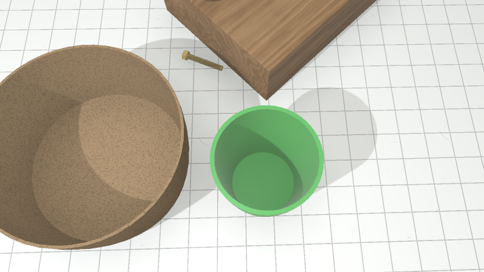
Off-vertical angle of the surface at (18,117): 6°
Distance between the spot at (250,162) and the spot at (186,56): 0.108 m
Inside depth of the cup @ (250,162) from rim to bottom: 0.068 m
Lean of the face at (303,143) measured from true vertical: 6°
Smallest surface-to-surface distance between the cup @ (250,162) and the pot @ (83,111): 0.018 m
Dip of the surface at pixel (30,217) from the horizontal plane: 81°
